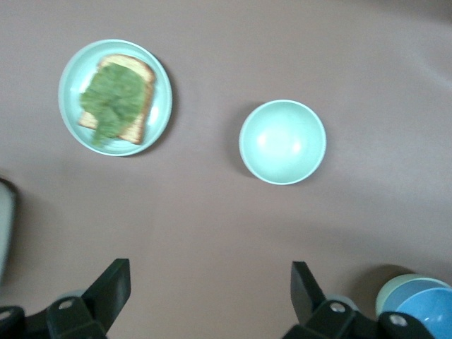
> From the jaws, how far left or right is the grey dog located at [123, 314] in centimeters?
The camera can't see the grey dog from here.
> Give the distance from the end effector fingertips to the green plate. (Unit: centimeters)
40.6 cm
